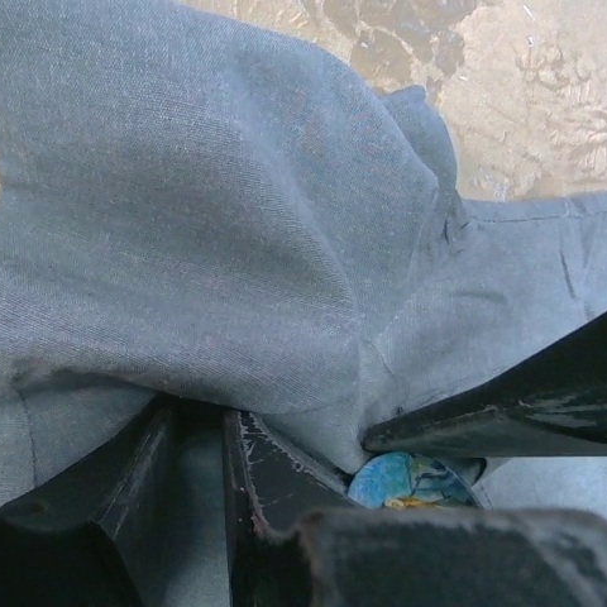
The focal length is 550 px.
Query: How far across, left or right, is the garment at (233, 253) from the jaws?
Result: right: 0.9 cm
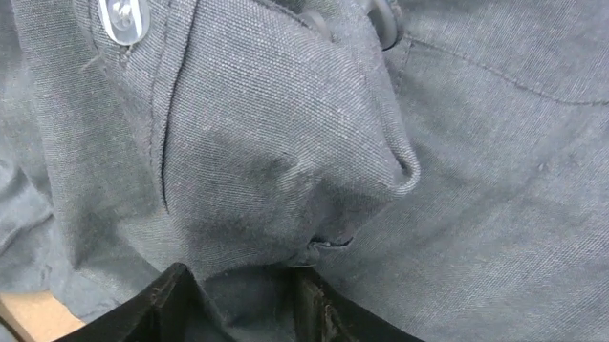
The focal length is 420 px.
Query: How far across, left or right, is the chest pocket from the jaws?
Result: right: 9.0 cm
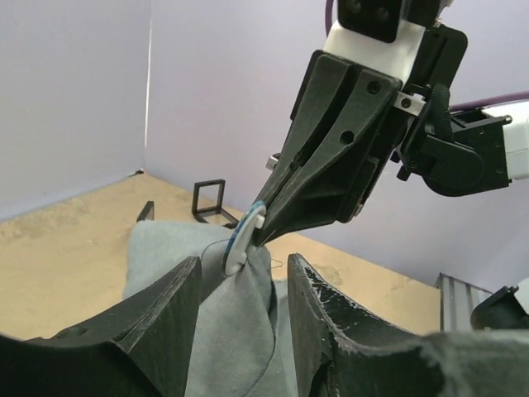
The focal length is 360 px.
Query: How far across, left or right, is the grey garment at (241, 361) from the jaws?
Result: left: 0.4 cm
